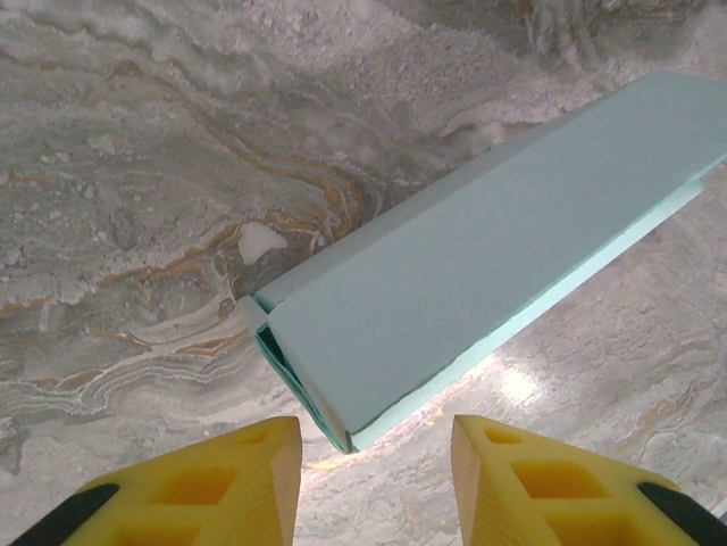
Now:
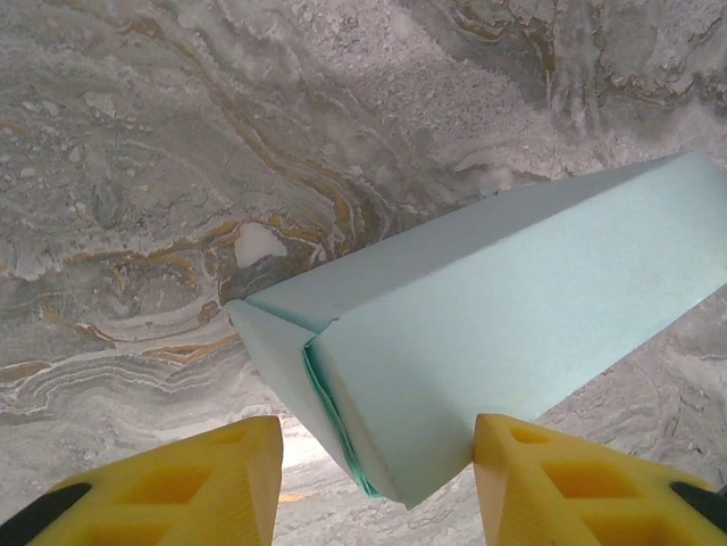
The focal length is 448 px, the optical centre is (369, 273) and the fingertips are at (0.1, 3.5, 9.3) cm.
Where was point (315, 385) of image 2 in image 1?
[276, 365]
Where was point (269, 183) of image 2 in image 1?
[260, 184]
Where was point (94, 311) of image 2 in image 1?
[129, 321]
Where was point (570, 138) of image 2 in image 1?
[564, 76]
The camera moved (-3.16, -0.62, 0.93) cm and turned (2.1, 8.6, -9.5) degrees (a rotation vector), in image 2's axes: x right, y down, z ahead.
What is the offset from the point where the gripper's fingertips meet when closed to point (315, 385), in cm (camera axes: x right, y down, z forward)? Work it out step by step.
Same point in image 1: (276, 365)
Lens distortion: small
Corrected for the turn = (276, 365) rotated by (-2.1, -8.6, 9.5) degrees = (186, 364)
Disparity in x = 186 − 315 = -129 px
Pixels from centre = 186 − 369 = -183 px
Depth = (focal length × move right − pixels from centre × move ahead) ÷ disparity = (448 × (-3.16) − (-183) × 0.93) ÷ (-129) = (-1415.68 − (-170.19)) ÷ (-129) = -1245.49 ÷ (-129) = 9.7 cm
Right of the camera = (x − centre x) × depth ÷ focal length = (315 − 369) × 9.7 ÷ 448 = -1.2 cm
Down from the camera = (y − centre y) × depth ÷ focal length = (385 − 273) × 9.7 ÷ 448 = 2.4 cm
From the fingertips = (right, down, depth) − fingertips = (-1.2, 2.4, 9.7) − (0.1, 3.5, 9.3) = (-1.3, -1.1, 0.4) cm
If I closed now, would that point be between the fingertips? maybe
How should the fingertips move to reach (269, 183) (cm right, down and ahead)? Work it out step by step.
Same point in image 1: (260, 184)
Lens distortion: small
Corrected for the turn = (260, 184) rotated by (-2.1, -8.6, 9.5) degrees = (203, 174)
Disparity in x = 203 − 269 = -66 px
Pixels from centre = 203 − 369 = -166 px
Depth = (focal length × move right − pixels from centre × move ahead) ÷ disparity = (448 × (-3.16) − (-166) × 0.93) ÷ (-66) = (-1415.68 − (-154.38)) ÷ (-66) = -1261.3 ÷ (-66) = 19.1 cm
Right of the camera = (x − centre x) × depth ÷ focal length = (269 − 369) × 19.1 ÷ 448 = -4.3 cm
Down from the camera = (y − centre y) × depth ÷ focal length = (183 − 273) × 19.1 ÷ 448 = -3.8 cm
From the fingertips = (right, down, depth) − fingertips = (-4.3, -3.8, 19.1) − (0.1, 3.5, 9.3) = (-4.4, -7.3, 9.8) cm
If I closed now, would that point be between the fingertips? no
